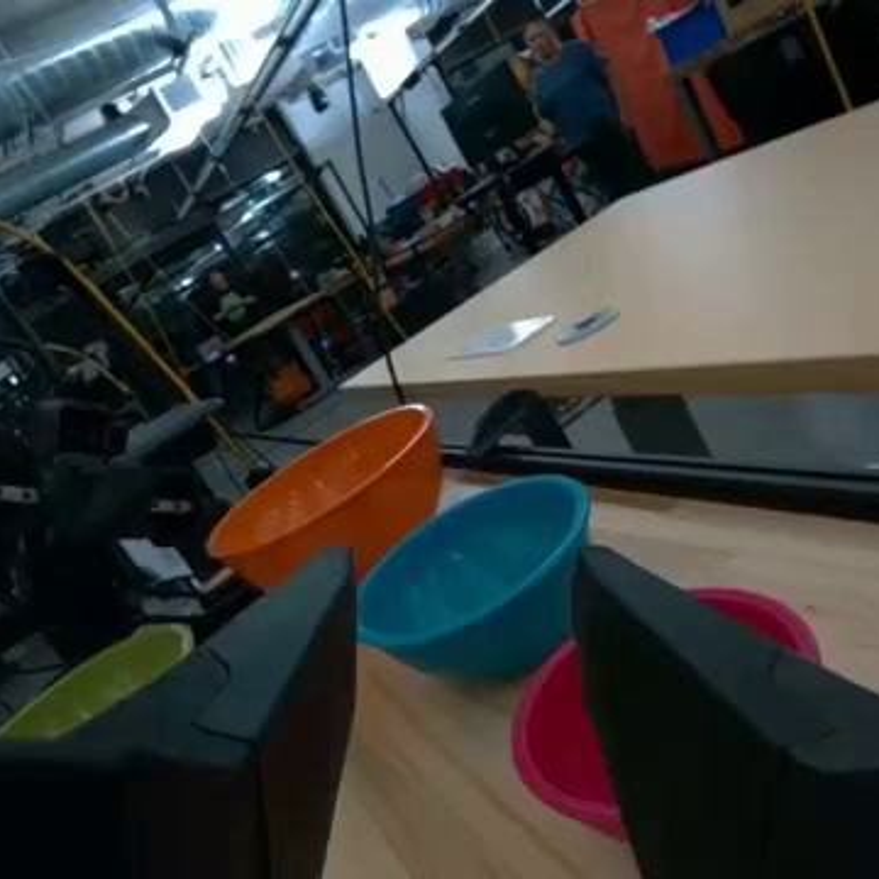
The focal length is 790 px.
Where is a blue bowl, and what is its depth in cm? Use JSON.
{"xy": [443, 596], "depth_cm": 49.8}
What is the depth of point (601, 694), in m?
0.097
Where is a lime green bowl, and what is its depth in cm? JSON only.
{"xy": [74, 687], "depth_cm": 61.1}
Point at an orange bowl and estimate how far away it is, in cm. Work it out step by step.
Location: (382, 496)
Opposite edges: (247, 580), (436, 434)
Span in pixels = sqrt((436 - 247)**2 + (580 - 434)**2) = 239 px
Real span ~ 18.6 cm
Distance = focal length * real span / span in pixels = 790 * 18.6 / 239 = 61.5 cm
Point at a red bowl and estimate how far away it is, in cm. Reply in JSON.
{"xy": [557, 753], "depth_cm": 31.5}
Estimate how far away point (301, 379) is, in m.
5.584
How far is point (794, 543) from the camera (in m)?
0.415
